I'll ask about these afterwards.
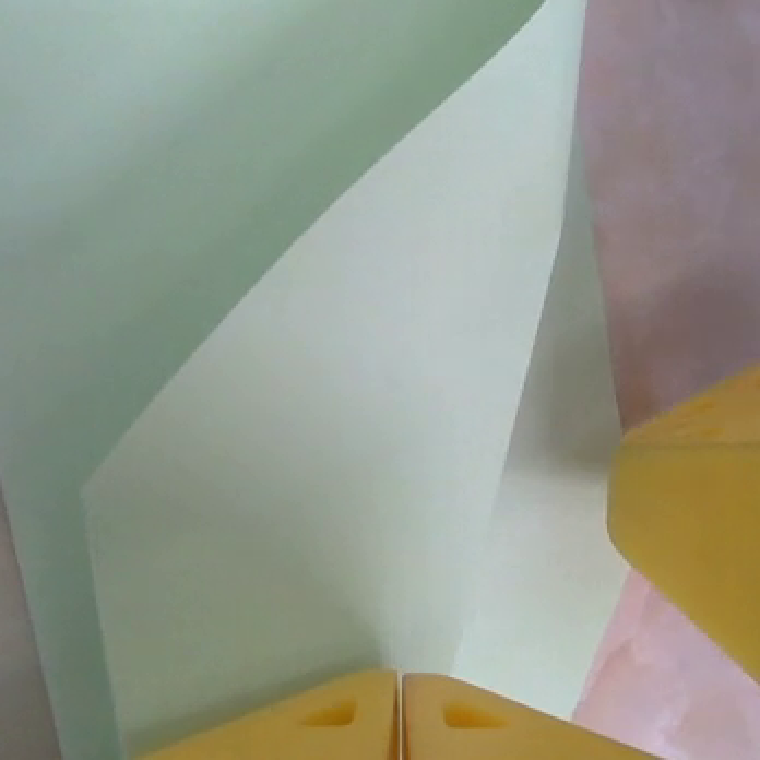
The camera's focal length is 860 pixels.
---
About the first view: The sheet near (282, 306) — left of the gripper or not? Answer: Yes
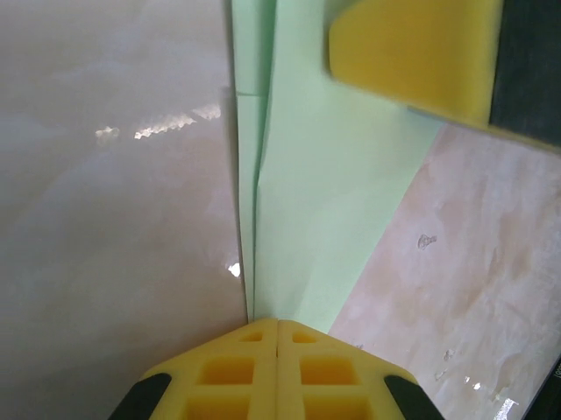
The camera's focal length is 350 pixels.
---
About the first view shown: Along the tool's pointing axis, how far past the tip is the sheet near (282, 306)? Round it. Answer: 3 cm
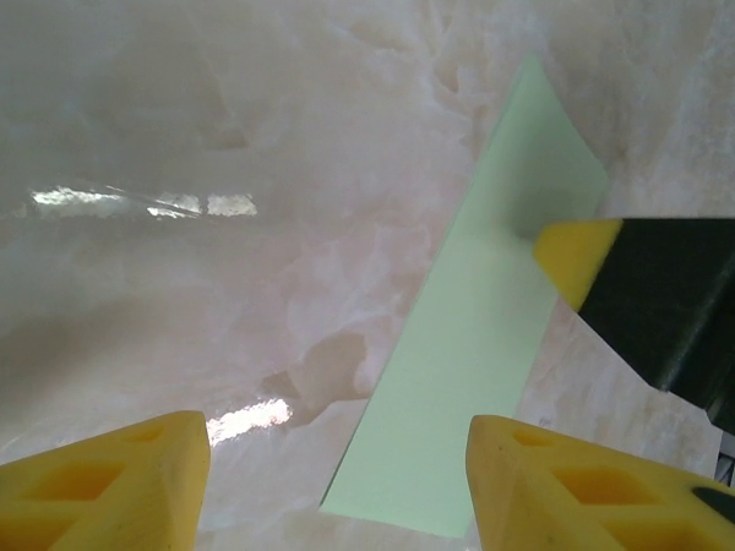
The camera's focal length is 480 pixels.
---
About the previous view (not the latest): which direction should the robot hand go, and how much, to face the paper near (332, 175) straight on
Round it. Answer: 2 cm right, 4 cm up
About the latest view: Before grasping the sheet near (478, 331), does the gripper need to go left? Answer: No
